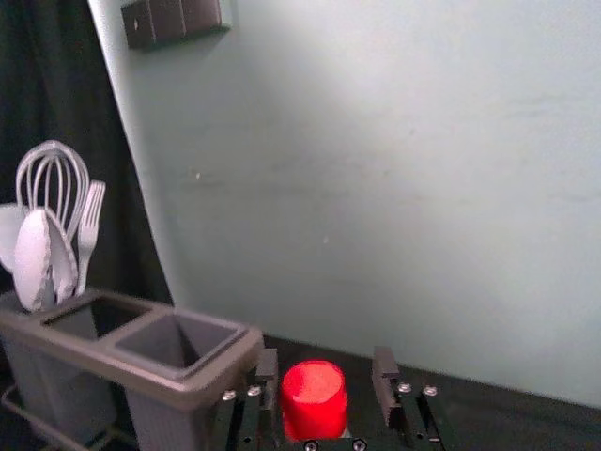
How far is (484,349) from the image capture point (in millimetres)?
681

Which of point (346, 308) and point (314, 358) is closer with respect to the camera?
point (314, 358)

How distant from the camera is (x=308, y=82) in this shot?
68.5 cm

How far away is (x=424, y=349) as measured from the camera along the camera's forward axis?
0.736 meters

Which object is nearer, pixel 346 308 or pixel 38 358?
pixel 38 358

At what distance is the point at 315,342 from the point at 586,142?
635 mm

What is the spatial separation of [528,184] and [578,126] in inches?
3.97

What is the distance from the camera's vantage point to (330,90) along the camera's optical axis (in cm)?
67.1

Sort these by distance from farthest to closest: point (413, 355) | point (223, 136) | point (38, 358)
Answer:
point (223, 136) > point (413, 355) > point (38, 358)

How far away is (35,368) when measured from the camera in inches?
10.52

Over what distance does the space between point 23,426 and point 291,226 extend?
1.760 ft

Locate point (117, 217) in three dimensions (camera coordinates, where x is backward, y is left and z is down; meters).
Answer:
(-0.879, 0.434, -0.021)

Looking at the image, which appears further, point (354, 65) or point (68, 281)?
point (354, 65)

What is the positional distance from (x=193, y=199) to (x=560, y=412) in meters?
0.791

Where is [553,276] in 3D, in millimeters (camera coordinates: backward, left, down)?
(-591, -409, 81)

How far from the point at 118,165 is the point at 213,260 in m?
0.314

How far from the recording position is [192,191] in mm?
898

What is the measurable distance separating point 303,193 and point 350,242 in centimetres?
13.9

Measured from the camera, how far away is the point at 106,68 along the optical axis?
0.811m

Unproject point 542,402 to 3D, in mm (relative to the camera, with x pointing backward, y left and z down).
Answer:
(-352, -233, 169)

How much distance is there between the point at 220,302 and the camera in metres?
0.964

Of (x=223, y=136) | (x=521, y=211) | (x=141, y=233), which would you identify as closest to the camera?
(x=521, y=211)

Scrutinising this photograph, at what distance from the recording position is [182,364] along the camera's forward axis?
0.248 m
